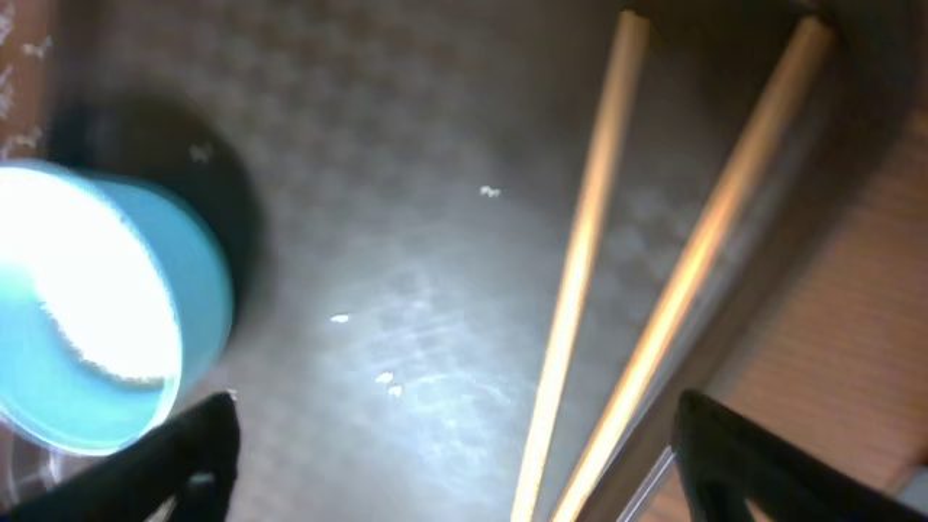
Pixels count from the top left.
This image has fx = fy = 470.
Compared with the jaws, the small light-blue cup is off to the left.
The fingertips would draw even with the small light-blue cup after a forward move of 9.2 cm.
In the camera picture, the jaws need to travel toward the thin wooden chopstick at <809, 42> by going up.
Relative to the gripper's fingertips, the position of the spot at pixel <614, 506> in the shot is lower.
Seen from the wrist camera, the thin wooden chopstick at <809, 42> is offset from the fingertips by 11.0 cm right.
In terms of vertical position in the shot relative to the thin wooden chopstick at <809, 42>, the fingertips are further down.
